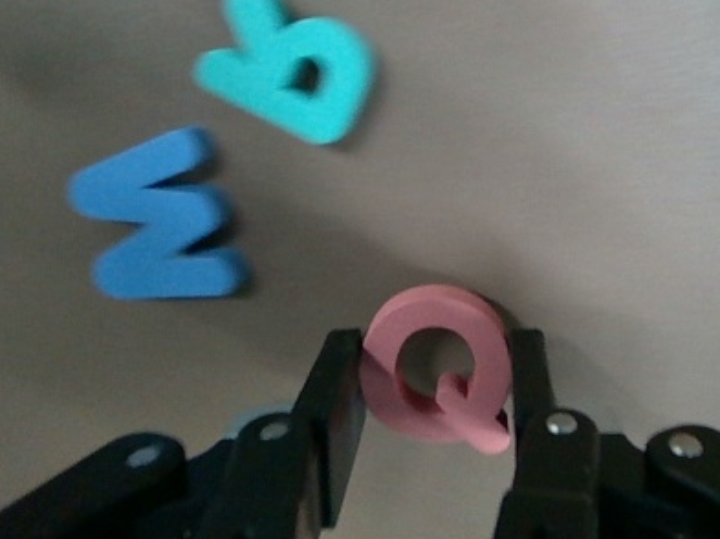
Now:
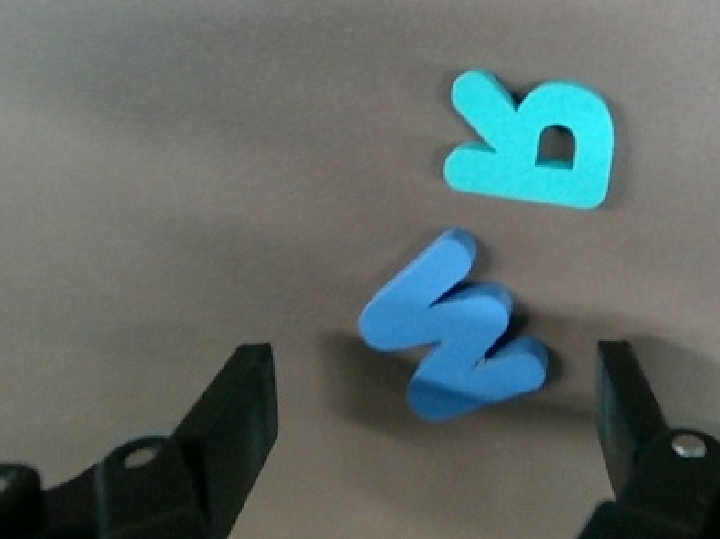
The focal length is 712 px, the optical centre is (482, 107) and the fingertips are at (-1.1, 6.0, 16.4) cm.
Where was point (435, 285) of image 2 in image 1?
[154, 170]
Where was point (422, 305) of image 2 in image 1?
[135, 185]
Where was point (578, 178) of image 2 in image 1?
[317, 112]
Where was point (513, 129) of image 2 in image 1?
[273, 48]
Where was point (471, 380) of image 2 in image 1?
[159, 269]
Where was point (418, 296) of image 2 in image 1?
[135, 175]
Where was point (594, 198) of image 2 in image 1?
[326, 135]
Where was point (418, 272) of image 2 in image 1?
[142, 153]
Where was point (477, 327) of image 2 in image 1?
[181, 222]
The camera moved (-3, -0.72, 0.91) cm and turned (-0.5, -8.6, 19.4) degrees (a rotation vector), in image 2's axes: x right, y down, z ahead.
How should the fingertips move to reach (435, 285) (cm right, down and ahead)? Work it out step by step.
Same point in image 1: (154, 170)
Lens distortion: small
Without the rotation = (154, 170) rotated by (0.5, 8.6, -19.4) degrees = (310, 243)
Disparity in x = 310 - 435 = -125 px
Pixels from centre = 310 - 482 = -172 px
Depth = (focal length × move right - pixels from centre × move ahead) / disparity = (712 × (-3) - (-172) × 0.91) / (-125) = (-2136 - (-156.52)) / (-125) = -1979.48 / (-125) = 15.8 cm
Right of the camera = (x - centre x) × depth / focal length = (435 - 482) × 15.8 / 712 = -1.0 cm
Down from the camera = (y - centre y) × depth / focal length = (285 - 107) × 15.8 / 712 = 4.0 cm
Offset = (right, down, depth) - fingertips = (-1.0, 4.0, 15.8) - (-1.1, 6.0, 16.4) = (0.1, -2.0, -0.6) cm
If I closed now, would that point be between the fingertips? no
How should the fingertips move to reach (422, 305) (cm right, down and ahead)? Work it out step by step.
Same point in image 1: (135, 185)
Lens distortion: small
Without the rotation = (135, 185) rotated by (0.5, 8.6, -19.4) degrees = (299, 262)
Disparity in x = 299 - 422 = -123 px
Pixels from centre = 299 - 482 = -183 px
Depth = (focal length × move right - pixels from centre × move ahead) / disparity = (712 × (-3) - (-183) × 0.91) / (-123) = (-2136 - (-166.53)) / (-123) = -1969.47 / (-123) = 16.0 cm
Right of the camera = (x - centre x) × depth / focal length = (422 - 482) × 16.0 / 712 = -1.3 cm
Down from the camera = (y - centre y) × depth / focal length = (305 - 107) × 16.0 / 712 = 4.4 cm
Offset = (right, down, depth) - fingertips = (-1.3, 4.4, 16.0) - (-1.1, 6.0, 16.4) = (-0.2, -1.6, -0.4) cm
If I closed now, would that point be between the fingertips? maybe
